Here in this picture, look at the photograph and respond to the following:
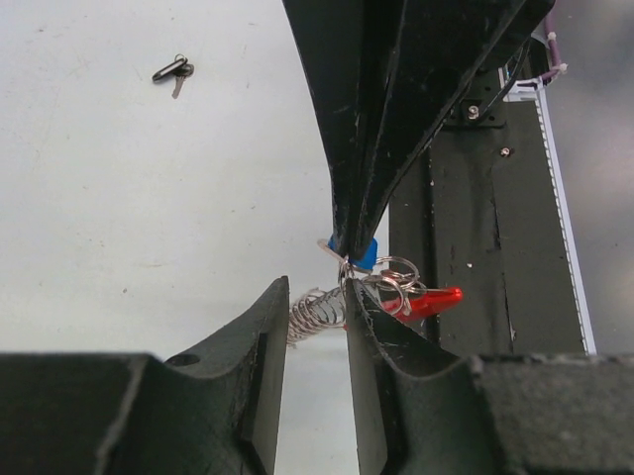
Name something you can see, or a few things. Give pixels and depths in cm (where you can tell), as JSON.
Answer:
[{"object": "keyring", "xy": [391, 282]}, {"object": "blue-capped key", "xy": [368, 257], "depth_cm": 15.4}]

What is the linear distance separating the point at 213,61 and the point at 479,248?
37.8 cm

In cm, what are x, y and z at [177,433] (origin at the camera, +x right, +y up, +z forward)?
(-1.6, -2.2, 4.3)

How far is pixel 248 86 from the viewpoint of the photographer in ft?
1.49

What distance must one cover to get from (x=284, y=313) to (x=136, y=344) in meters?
0.27

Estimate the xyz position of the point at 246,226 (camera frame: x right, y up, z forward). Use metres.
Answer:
(-0.073, 0.014, 0.382)

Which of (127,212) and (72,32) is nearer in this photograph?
(127,212)

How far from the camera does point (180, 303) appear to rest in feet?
1.17

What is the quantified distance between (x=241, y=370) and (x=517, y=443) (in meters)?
0.05

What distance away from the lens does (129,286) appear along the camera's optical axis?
365mm

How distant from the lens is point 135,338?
0.34 metres

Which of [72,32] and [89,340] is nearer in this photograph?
[89,340]

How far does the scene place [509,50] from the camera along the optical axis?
12.1cm

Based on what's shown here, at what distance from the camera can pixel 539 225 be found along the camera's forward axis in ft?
1.18

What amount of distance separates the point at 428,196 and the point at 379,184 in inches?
11.28

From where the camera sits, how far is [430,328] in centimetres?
33.6

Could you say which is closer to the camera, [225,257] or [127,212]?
[225,257]

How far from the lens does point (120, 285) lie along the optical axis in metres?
0.37
